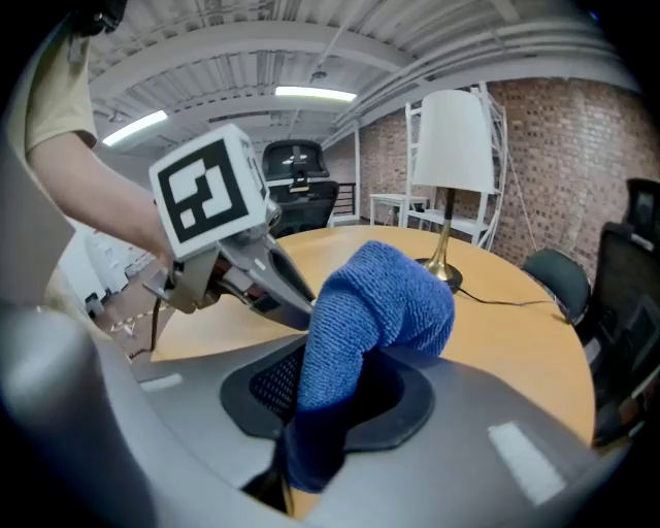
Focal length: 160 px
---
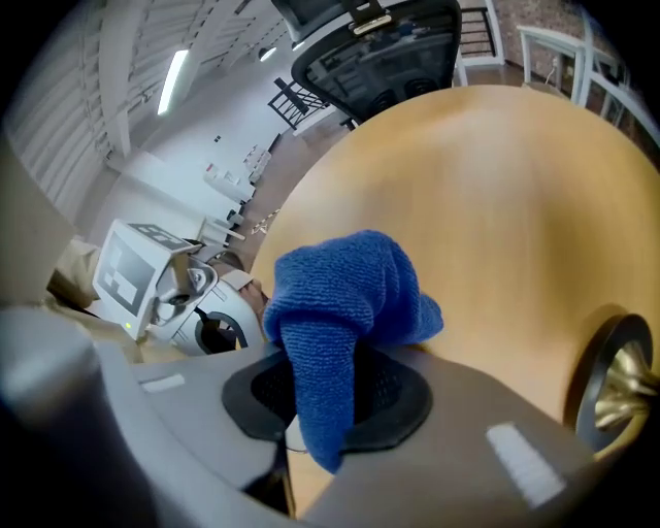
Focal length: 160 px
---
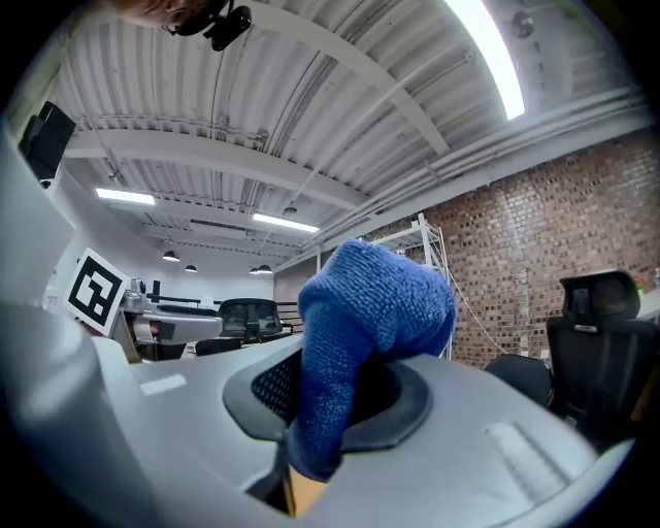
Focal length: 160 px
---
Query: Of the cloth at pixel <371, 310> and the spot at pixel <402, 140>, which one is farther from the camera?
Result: The spot at pixel <402, 140>.
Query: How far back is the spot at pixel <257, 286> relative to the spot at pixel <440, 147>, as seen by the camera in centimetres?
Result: 315.4cm.
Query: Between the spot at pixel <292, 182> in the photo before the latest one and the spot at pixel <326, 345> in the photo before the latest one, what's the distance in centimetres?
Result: 249.1cm.
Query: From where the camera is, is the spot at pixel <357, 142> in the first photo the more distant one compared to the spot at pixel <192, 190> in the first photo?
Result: Yes.
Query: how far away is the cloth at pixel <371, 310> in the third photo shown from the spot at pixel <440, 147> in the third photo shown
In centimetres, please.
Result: 215.6cm.
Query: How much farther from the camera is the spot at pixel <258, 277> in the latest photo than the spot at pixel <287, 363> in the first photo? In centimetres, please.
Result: 443.9cm.
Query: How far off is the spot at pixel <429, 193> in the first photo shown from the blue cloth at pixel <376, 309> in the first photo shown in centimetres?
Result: 269.9cm.
